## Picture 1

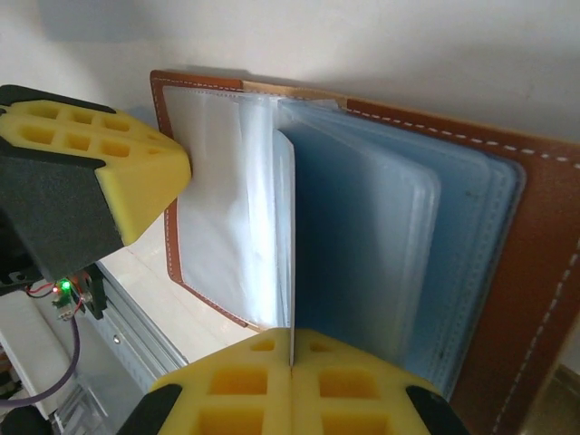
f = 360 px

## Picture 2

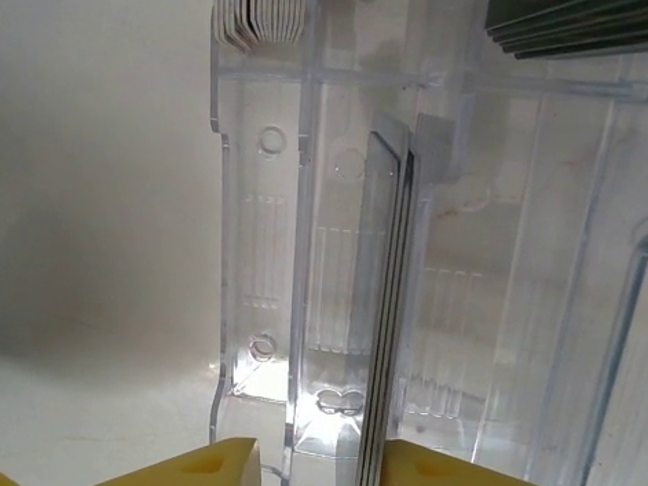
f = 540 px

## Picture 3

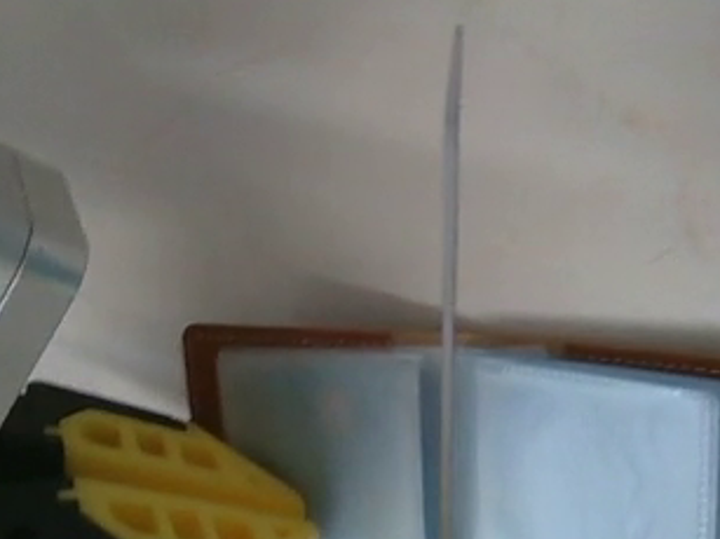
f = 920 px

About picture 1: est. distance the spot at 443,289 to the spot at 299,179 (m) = 0.047
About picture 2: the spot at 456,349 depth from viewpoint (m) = 0.155
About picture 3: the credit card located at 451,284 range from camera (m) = 0.213
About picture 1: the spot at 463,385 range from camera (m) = 0.092
